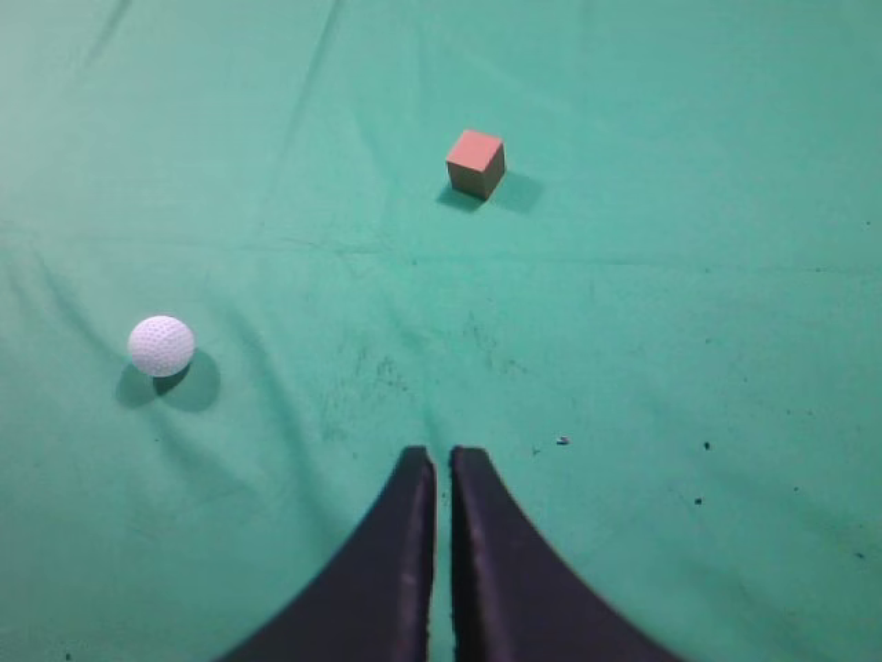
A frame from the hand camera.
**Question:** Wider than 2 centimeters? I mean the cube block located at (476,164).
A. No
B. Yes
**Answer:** B.

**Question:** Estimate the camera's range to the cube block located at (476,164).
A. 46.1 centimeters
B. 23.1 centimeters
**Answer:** A.

